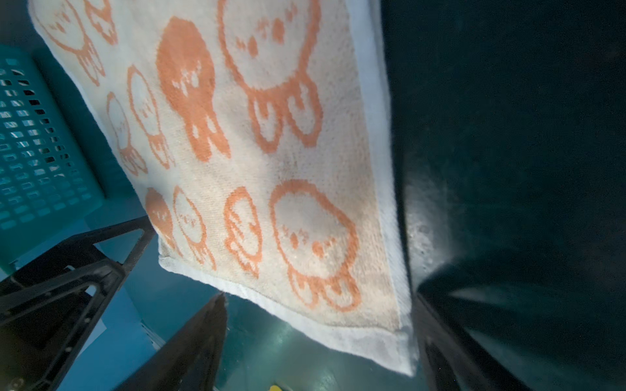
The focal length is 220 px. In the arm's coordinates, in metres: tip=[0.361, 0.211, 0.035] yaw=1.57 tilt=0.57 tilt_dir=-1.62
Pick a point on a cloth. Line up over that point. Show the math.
Cloth: at (235, 95)
Going straight down, the gripper lands at: (328, 281)
Error right in the picture ≈ -0.048 m
Error up in the picture ≈ 0.078 m
Picture right, in the arm's axes = (cos(yaw), sin(yaw)) = (cos(1.57), sin(1.57)) = (0.001, 1.000)
Picture up, in the arm's axes = (-sin(yaw), cos(yaw)) = (-1.000, 0.001)
Move = error right * picture right + error up * picture up = -0.048 * (0.001, 1.000) + 0.078 * (-1.000, 0.001) = (-0.078, -0.048) m
New position = tip + move = (0.361, 0.211) + (-0.078, -0.048) = (0.283, 0.163) m
Distance to move = sqrt((-0.078)^2 + (-0.048)^2) = 0.092 m
Already lined up (within 0.02 m)? 0.092 >= 0.02, so no
